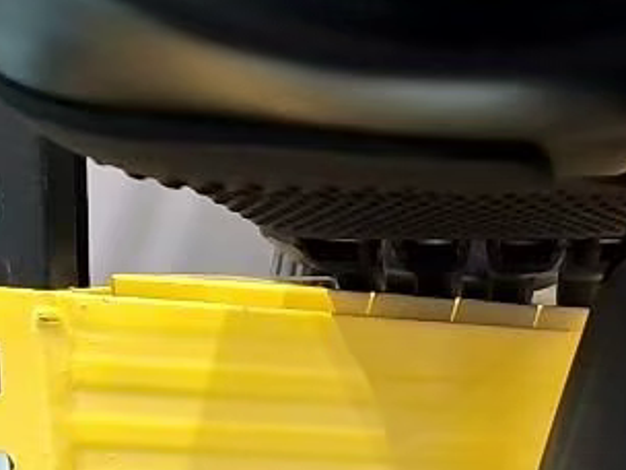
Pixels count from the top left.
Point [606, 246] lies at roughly 77 mm from the camera.
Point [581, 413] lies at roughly 64 mm from the camera.
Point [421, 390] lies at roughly 146 mm from the camera.
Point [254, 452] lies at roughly 156 mm from the camera.
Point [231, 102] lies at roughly 60 mm from the camera.
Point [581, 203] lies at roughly 70 mm from the camera.
